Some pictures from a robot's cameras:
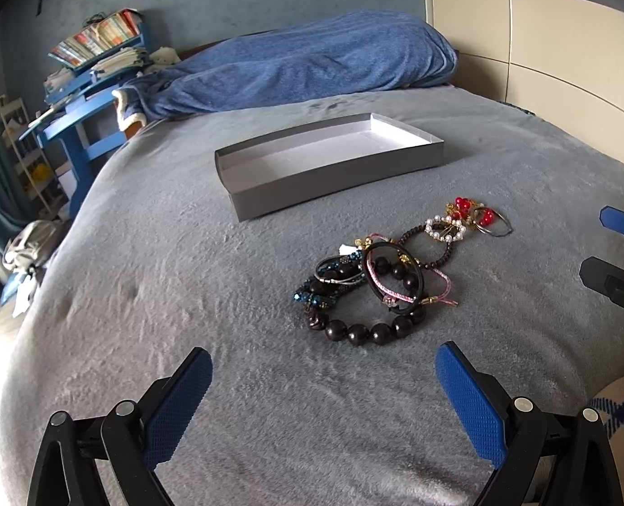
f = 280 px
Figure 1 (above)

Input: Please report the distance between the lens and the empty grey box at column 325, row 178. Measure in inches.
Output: approx. 11.8 in
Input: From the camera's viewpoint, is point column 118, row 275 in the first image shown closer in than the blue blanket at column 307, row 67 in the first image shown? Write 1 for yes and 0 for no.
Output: 1
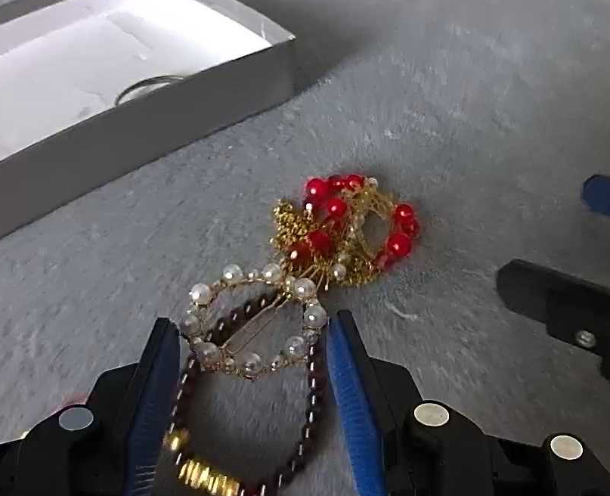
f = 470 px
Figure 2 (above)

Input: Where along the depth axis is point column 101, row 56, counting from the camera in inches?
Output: approx. 10.3 in
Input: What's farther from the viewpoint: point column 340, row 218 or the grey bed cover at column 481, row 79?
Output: the grey bed cover at column 481, row 79
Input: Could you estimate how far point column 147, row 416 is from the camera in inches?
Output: approx. 3.2 in
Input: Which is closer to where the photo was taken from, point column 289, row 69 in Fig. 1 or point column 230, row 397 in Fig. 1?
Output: point column 230, row 397 in Fig. 1
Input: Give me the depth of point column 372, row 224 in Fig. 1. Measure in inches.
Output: approx. 10.6 in
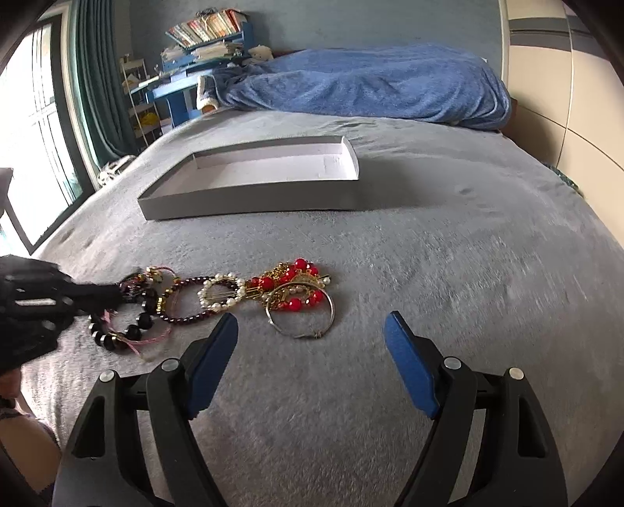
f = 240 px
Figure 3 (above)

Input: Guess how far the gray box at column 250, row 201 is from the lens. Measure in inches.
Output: approx. 10.3 in
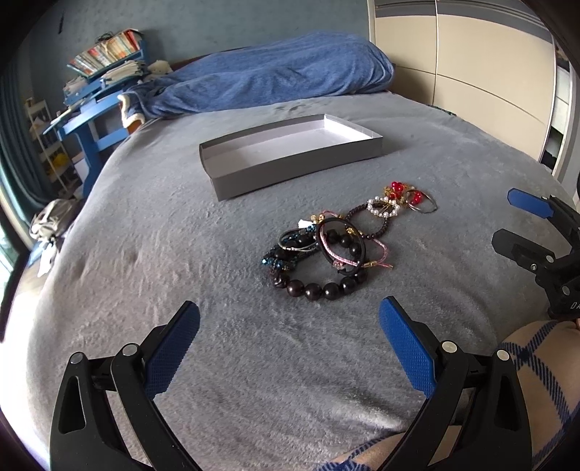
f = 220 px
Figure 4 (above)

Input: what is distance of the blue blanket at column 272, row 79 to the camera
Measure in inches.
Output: approx. 33.2 in
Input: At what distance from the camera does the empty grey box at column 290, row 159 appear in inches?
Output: approx. 11.4 in
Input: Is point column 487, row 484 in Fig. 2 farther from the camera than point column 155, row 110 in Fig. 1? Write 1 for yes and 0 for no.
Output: 0
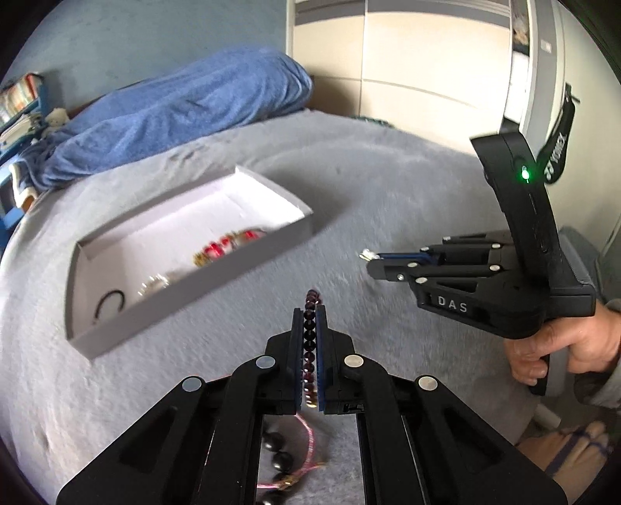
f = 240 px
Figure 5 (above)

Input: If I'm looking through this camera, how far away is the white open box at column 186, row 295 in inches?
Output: approx. 7.7 in
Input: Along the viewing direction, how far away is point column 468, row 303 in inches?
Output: approx. 4.2 in
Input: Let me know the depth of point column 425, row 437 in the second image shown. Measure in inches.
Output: approx. 2.9 in
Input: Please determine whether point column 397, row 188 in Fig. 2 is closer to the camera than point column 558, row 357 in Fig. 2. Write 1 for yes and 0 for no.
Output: 0
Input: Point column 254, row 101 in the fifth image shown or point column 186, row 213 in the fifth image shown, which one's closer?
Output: point column 186, row 213 in the fifth image shown
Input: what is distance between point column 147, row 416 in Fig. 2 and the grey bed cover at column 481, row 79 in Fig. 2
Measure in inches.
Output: approx. 11.1 in
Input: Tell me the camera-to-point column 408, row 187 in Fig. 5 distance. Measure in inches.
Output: approx. 15.4 in
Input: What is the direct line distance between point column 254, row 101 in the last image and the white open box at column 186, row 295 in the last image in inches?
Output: approx. 35.2 in
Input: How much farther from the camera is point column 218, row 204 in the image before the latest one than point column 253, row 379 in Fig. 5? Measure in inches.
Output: 8.9 in
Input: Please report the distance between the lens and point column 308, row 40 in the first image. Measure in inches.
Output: approx. 37.6 in
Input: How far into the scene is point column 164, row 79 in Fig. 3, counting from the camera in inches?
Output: approx. 43.0 in
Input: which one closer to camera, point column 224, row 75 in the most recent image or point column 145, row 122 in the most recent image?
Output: point column 145, row 122 in the most recent image
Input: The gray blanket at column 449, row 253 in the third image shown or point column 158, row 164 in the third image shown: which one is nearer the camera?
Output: the gray blanket at column 449, row 253 in the third image shown
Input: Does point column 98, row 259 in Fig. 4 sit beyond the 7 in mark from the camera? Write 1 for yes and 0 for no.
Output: 1
